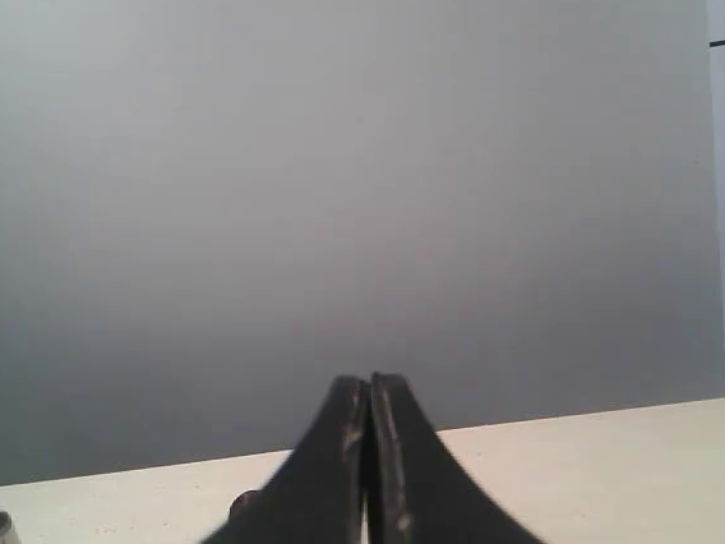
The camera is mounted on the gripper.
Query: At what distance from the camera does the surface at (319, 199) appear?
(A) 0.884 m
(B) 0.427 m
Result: (A) 0.884 m
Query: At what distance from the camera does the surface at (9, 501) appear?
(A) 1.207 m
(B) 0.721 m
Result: (B) 0.721 m
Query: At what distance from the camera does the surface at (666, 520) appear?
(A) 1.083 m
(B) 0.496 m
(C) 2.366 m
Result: (B) 0.496 m
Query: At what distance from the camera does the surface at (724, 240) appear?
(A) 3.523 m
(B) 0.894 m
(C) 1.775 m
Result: (B) 0.894 m
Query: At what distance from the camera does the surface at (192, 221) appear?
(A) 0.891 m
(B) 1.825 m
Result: (A) 0.891 m
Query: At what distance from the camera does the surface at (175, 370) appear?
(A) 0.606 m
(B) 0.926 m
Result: (B) 0.926 m
